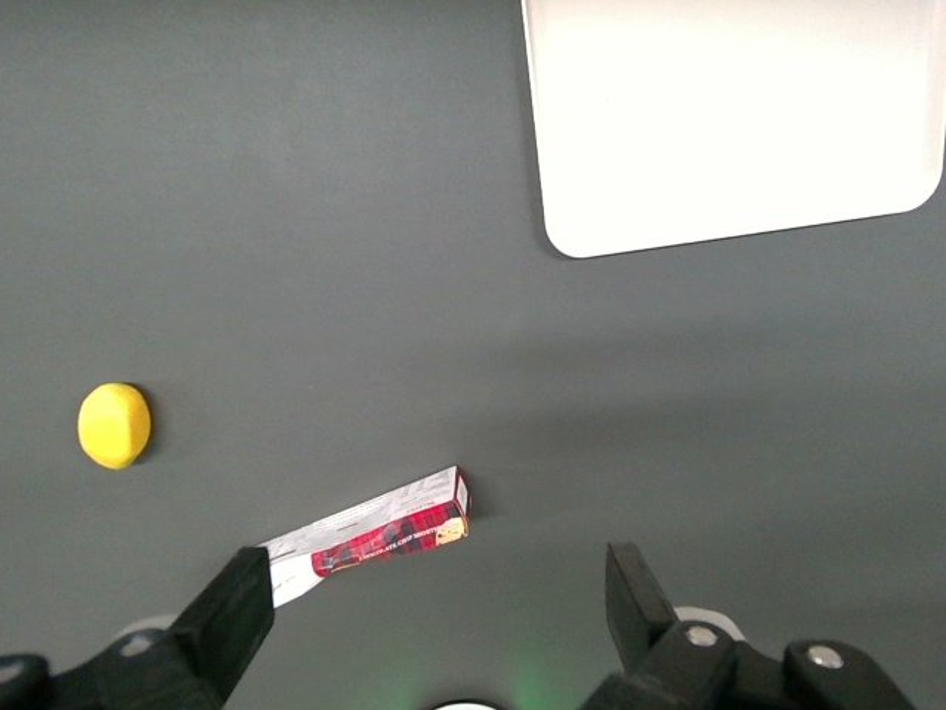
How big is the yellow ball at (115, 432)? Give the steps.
True size ~ 8.7 cm
Endpoints: (115, 383), (115, 469)
Size in the image = 469 - 383 = 86 px
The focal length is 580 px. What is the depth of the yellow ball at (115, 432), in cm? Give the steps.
Distance from the camera = focal length * true size / size in the image = 580 * 8.7 / 86 = 58.7 cm
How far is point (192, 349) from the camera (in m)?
0.561
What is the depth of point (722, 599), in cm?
63.6
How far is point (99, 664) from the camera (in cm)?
10.0
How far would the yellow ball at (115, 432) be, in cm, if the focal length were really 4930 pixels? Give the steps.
Distance from the camera = focal length * true size / size in the image = 4930 * 8.7 / 86 = 498.7 cm
